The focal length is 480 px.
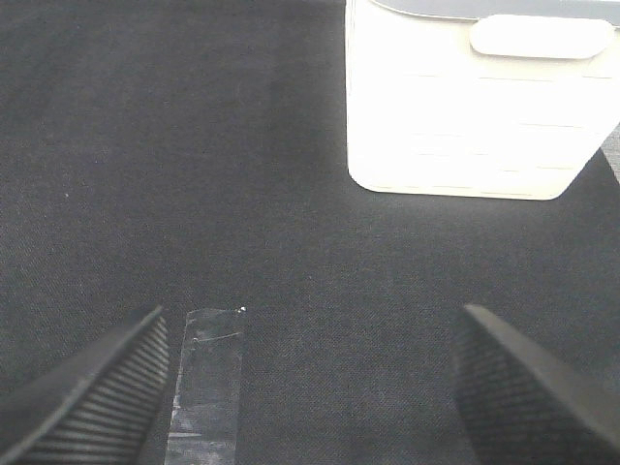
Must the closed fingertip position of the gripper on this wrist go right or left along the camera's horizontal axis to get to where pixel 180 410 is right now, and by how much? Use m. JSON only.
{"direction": "left", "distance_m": 0.088}

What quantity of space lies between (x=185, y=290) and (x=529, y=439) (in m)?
0.336

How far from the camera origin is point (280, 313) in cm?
38.1

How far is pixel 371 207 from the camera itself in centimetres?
45.5

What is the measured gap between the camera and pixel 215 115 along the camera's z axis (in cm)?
52.8

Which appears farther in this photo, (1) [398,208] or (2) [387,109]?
(1) [398,208]

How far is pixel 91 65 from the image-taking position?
57.4 centimetres

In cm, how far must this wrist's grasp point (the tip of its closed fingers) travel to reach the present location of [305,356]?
25.0

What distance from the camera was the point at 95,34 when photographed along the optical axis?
614mm

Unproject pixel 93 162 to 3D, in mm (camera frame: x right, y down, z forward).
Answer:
(-211, -52, 475)

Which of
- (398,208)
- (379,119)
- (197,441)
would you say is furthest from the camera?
(398,208)

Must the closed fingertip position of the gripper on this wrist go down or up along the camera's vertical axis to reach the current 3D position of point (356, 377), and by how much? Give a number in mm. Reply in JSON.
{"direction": "down", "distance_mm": 85}

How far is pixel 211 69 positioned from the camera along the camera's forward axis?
0.581m

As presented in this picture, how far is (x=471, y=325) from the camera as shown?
0.352 feet

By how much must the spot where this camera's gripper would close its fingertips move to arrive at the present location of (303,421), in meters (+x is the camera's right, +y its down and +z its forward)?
(-0.005, 0.108, 0.210)

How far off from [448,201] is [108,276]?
12.16 inches

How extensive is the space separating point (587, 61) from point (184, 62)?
1.422 feet

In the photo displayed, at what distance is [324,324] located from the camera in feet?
1.237

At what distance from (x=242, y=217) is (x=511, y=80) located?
0.244 metres

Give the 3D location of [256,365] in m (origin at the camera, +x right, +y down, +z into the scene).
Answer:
(-0.039, 0.109, 0.353)

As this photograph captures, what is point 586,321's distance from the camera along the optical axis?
0.386 m

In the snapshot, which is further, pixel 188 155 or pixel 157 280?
pixel 188 155

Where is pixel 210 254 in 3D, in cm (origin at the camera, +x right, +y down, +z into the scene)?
(-8.5, 3.3, 41.3)

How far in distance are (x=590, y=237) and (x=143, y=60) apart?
1.694ft

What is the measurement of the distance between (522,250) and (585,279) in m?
0.053

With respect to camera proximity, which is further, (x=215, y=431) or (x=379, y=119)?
(x=379, y=119)

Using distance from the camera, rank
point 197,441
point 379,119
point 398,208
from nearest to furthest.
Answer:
point 197,441 < point 379,119 < point 398,208
